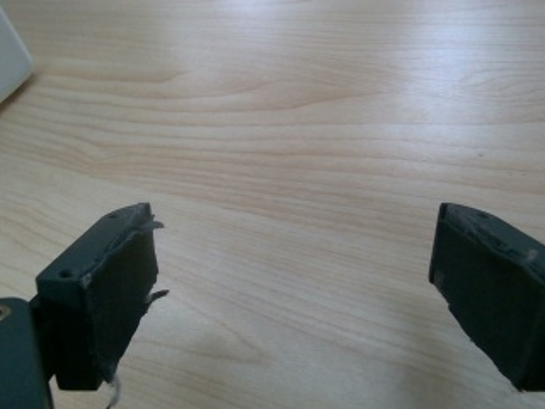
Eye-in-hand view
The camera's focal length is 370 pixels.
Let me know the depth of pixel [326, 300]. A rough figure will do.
About 12 centimeters from the camera.
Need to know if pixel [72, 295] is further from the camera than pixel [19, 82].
nope
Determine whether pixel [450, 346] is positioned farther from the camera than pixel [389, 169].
nope
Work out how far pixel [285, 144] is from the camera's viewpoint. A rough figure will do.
Roughly 16 centimeters from the viewpoint.
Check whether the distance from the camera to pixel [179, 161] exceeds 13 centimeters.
yep
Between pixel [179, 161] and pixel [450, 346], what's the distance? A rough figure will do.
12 centimeters
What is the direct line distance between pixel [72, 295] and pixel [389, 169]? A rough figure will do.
Roughly 12 centimeters.
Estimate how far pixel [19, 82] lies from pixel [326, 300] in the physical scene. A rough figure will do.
21 centimeters or so.
